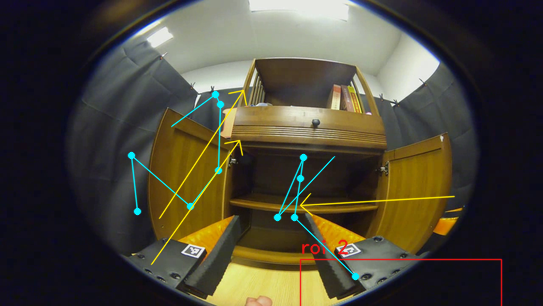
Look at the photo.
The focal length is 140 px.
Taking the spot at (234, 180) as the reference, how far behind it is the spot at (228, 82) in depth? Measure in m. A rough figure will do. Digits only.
1.12
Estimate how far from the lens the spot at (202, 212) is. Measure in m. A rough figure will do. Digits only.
0.31
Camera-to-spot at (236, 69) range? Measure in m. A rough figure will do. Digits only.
1.63
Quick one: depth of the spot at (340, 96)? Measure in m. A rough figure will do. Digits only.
0.58
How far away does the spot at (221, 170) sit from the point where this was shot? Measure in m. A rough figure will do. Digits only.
0.39
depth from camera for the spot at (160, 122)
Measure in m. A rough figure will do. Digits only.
0.18
